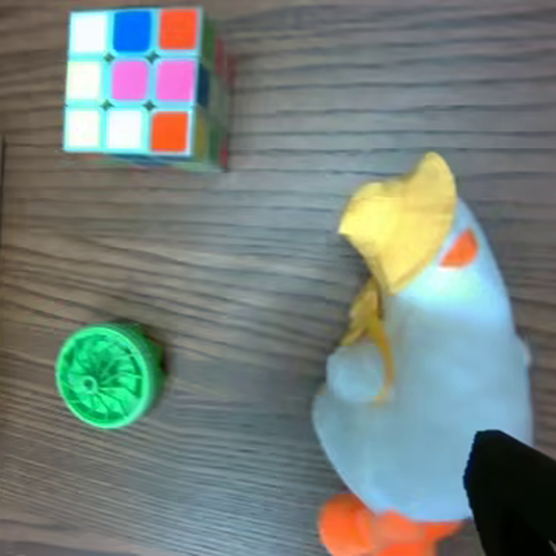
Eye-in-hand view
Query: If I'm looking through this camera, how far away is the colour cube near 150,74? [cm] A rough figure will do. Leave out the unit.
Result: 19
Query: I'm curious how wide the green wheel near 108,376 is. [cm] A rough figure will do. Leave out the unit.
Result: 5
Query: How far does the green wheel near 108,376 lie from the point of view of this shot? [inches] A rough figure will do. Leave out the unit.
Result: 9
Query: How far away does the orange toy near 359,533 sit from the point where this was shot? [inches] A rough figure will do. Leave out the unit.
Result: 7
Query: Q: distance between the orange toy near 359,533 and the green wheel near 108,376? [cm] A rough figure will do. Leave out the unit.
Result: 13
